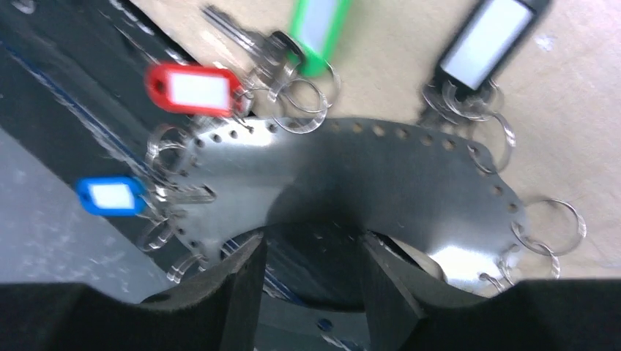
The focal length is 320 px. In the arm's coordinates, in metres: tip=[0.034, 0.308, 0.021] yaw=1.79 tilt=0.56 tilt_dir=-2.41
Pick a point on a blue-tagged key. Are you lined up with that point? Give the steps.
Blue-tagged key: at (110, 195)
Where the gripper would land: (320, 242)
Gap right in the image ≈ -0.119 m
Gap up in the image ≈ 0.018 m
Image right, in the arm's axes = (cos(yaw), sin(yaw)) = (cos(1.79), sin(1.79)) = (-0.217, 0.976)
Image up, in the arm's axes = (-sin(yaw), cos(yaw)) = (-0.976, -0.217)
Move = gap right × image right + gap up × image up = -0.119 × (-0.217, 0.976) + 0.018 × (-0.976, -0.217) = (0.008, -0.120) m
New position = tip + move = (0.034, 0.308) + (0.008, -0.120) = (0.042, 0.188) m
Length of the move = √(0.008² + (-0.120)²) = 0.120 m
Lined up (within 0.02 m)? 0.120 ≥ 0.02, so no
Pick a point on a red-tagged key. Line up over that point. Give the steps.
Red-tagged key: at (188, 89)
Where the gripper would land: (320, 242)
Gap right in the image ≈ -0.061 m
Gap up in the image ≈ 0.075 m
Image right, in the arm's axes = (cos(yaw), sin(yaw)) = (cos(1.79), sin(1.79)) = (-0.217, 0.976)
Image up, in the arm's axes = (-sin(yaw), cos(yaw)) = (-0.976, -0.217)
Move = gap right × image right + gap up × image up = -0.061 × (-0.217, 0.976) + 0.075 × (-0.976, -0.217) = (-0.060, -0.076) m
New position = tip + move = (0.034, 0.308) + (-0.060, -0.076) = (-0.026, 0.232) m
Length of the move = √((-0.060)² + (-0.076)²) = 0.097 m
Lined up before the move (within 0.02 m)? 0.097 ≥ 0.02, so no
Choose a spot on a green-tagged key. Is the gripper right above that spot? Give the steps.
Green-tagged key: at (320, 14)
Where the gripper would land: (320, 242)
Gap right in the image ≈ 0.003 m
Gap up in the image ≈ 0.104 m
Image right, in the arm's axes = (cos(yaw), sin(yaw)) = (cos(1.79), sin(1.79)) = (-0.217, 0.976)
Image up, in the arm's axes = (-sin(yaw), cos(yaw)) = (-0.976, -0.217)
Move = gap right × image right + gap up × image up = 0.003 × (-0.217, 0.976) + 0.104 × (-0.976, -0.217) = (-0.102, -0.020) m
New position = tip + move = (0.034, 0.308) + (-0.102, -0.020) = (-0.068, 0.288) m
Length of the move = √((-0.102)² + (-0.020)²) = 0.104 m
Lined up (within 0.02 m)? 0.104 ≥ 0.02, so no
